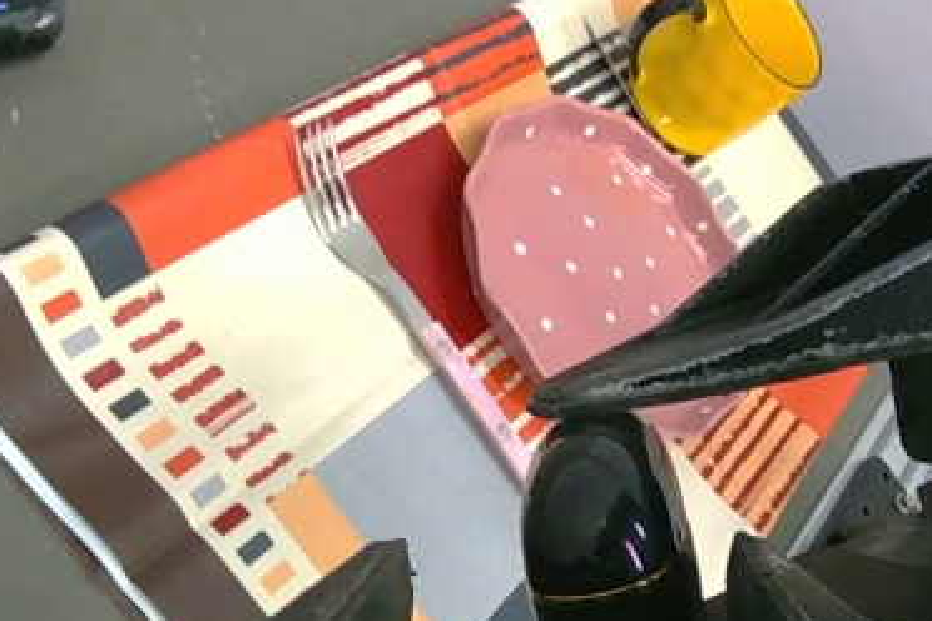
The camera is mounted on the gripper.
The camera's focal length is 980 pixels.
Could you estimate how far the fork near <359, 249> is from the camera? A rough figure will do.
=> 0.44 m
In this image, how far are the gripper's fingertips from the pink plate near <585, 239>? A rough figure will do.
=> 0.39 m
L/R offset to the fork near <359, 249> from the tips? A rough figure will do.
=> left: 0.09 m
What is the distance that the fingertips are from the glossy black oval charging case near <610, 572>? A rough figure will do.
=> 0.02 m
